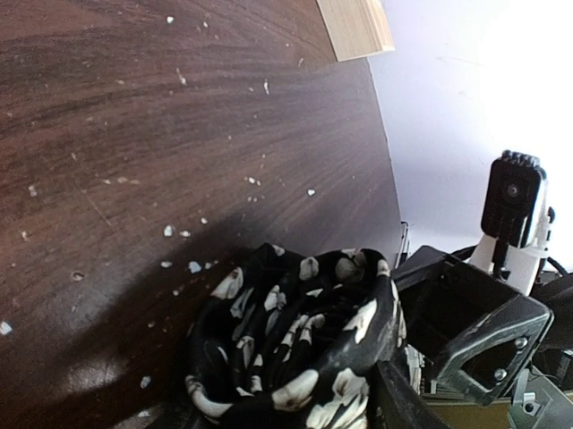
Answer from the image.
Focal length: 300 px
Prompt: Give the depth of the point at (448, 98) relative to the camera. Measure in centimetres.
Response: I'd say 47.7 centimetres.

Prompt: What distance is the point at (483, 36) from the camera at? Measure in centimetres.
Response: The point at (483, 36) sits about 40.5 centimetres away.

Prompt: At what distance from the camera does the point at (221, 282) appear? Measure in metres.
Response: I'd say 0.102 metres.

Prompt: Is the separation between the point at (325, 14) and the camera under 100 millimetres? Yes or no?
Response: No.

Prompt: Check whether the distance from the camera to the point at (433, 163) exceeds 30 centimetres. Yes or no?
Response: Yes.

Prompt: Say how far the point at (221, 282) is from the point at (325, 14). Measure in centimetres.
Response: Straight line: 28.2 centimetres.

